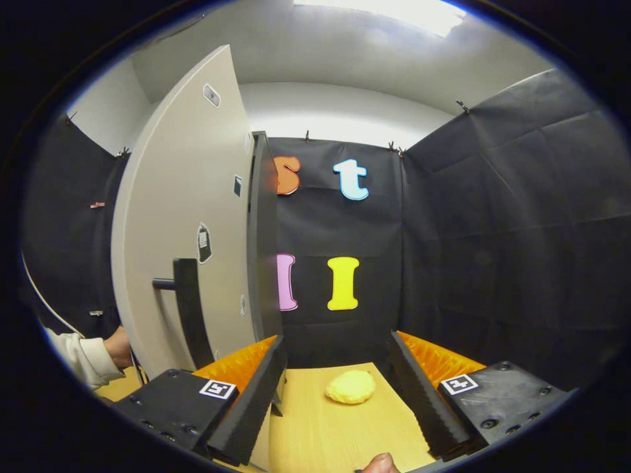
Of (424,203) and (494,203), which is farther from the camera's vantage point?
(424,203)

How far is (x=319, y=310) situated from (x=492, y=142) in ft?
3.716

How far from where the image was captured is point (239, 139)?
0.353 m

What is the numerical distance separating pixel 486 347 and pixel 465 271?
34.9 cm

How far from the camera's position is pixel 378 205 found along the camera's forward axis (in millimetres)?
1086

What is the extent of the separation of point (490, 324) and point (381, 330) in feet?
2.107

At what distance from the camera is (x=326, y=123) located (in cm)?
115.5

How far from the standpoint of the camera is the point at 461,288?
64.1cm

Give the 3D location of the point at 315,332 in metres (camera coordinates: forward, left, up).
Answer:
(0.988, 0.011, -0.565)

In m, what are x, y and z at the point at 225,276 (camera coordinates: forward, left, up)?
(0.300, 0.141, -0.068)

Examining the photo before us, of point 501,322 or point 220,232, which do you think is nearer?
point 220,232

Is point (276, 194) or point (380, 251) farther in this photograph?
point (380, 251)

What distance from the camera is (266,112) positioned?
3.663 feet

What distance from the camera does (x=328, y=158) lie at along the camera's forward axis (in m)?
1.079

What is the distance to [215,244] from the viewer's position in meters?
0.275

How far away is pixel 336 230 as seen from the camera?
104.3 cm

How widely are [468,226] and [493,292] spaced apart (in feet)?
0.962

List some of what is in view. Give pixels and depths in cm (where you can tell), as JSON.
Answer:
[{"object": "wooden worktop", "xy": [332, 439]}, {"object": "yellow coaster", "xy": [350, 385], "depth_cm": 47.5}]
